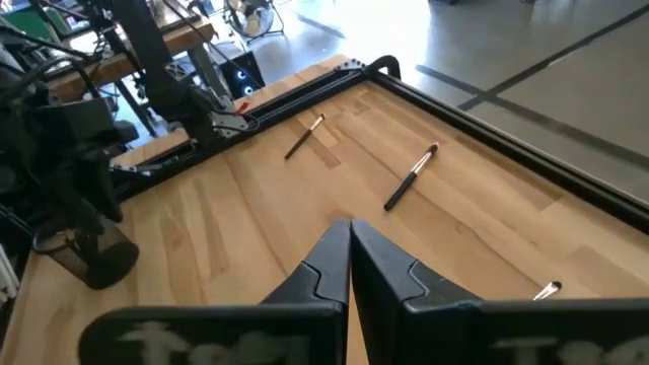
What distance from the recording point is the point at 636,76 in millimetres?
1794

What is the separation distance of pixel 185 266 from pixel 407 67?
2.391 meters

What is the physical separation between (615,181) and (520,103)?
0.676 m

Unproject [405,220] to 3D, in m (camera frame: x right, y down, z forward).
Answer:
(0.108, 0.054, 0.431)

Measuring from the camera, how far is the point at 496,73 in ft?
7.019

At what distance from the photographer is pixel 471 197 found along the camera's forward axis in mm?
432

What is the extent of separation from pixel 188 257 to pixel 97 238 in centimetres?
11.9

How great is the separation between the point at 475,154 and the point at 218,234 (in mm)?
400

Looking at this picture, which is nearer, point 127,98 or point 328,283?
point 328,283

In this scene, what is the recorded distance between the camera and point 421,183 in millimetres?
471

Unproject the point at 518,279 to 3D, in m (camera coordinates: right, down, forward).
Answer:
(0.205, 0.105, 0.342)

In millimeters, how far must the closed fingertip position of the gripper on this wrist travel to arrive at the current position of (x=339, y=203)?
374

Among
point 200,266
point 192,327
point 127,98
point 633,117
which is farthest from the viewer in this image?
point 127,98

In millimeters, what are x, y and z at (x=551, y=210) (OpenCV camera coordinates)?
(273, 37, 390)

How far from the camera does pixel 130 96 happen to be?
2.476 m

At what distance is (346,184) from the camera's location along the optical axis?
0.507m

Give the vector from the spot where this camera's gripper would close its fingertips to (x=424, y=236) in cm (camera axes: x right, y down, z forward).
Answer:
(11.6, 5.3, 29.9)

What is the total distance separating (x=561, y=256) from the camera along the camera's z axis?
348 mm

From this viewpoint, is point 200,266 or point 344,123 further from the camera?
point 344,123

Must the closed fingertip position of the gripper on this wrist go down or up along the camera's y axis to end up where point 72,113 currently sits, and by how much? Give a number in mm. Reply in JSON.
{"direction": "up", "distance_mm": 78}

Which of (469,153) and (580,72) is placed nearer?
(469,153)

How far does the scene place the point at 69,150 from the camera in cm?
32.1

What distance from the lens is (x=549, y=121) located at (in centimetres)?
170.5

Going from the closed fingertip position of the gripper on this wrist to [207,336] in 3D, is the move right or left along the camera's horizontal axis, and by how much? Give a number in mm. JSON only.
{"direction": "left", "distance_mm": 23}

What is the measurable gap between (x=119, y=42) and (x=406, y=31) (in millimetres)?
2381

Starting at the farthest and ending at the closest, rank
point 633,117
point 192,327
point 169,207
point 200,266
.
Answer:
point 633,117 → point 169,207 → point 200,266 → point 192,327
